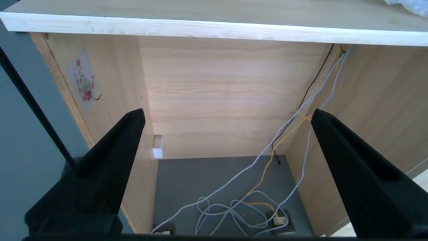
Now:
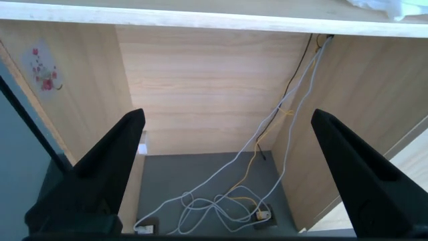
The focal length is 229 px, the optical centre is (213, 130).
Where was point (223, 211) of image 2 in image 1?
[239, 216]
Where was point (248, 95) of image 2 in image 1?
[266, 99]
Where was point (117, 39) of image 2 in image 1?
[139, 44]
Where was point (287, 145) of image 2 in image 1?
[305, 150]
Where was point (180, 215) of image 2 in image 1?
[196, 221]
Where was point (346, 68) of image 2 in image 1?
[373, 73]
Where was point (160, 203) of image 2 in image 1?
[176, 209]
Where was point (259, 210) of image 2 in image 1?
[276, 216]
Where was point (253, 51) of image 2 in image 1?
[274, 56]
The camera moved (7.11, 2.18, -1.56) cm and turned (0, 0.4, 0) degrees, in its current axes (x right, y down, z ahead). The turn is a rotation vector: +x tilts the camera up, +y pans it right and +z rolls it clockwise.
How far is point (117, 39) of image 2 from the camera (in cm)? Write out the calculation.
In image 1: (139, 44)
Lens distortion: small
Without the rotation = (139, 44) rotated by (0, -0.4, 0) degrees = (137, 44)
Disparity in x = 137 - 117 = 20 px
Pixels from centre = 137 - 213 = -76 px
Depth = (focal length * move right - pixels from centre * move ahead) / disparity = (229 * 7.11 - (-76) * (-1.56)) / 20 = (1628.19 - 118.56) / 20 = 1509.63 / 20 = 75.5 cm
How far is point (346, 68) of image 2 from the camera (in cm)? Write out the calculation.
In image 1: (373, 73)
Lens distortion: small
Without the rotation = (373, 73) rotated by (0, -0.4, 0) degrees = (371, 73)
Disparity in x = 371 - 346 = 25 px
Pixels from centre = 371 - 213 = 158 px
Depth = (focal length * move right - pixels from centre * move ahead) / disparity = (229 * 7.11 - 158 * (-1.56)) / 25 = (1628.19 - (-246.48)) / 25 = 1874.67 / 25 = 75.0 cm
